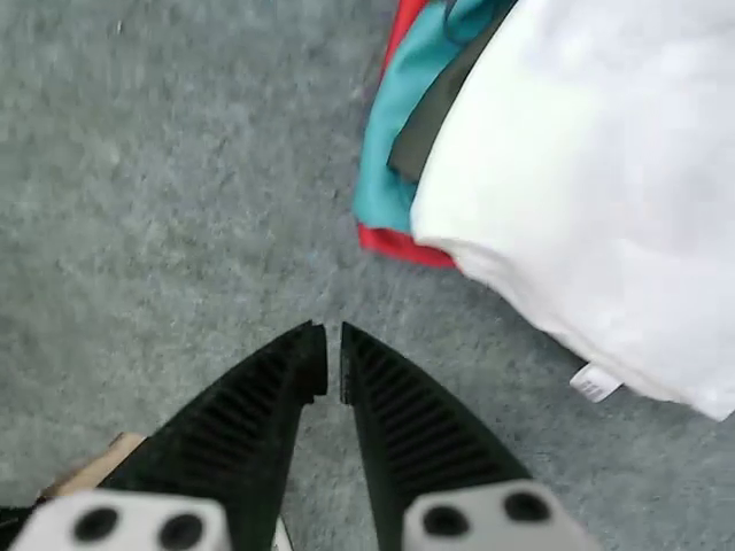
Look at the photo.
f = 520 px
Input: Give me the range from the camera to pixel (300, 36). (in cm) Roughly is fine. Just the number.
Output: 23
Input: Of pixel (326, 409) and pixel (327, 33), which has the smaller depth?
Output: pixel (327, 33)
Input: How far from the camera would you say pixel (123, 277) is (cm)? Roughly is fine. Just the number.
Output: 25
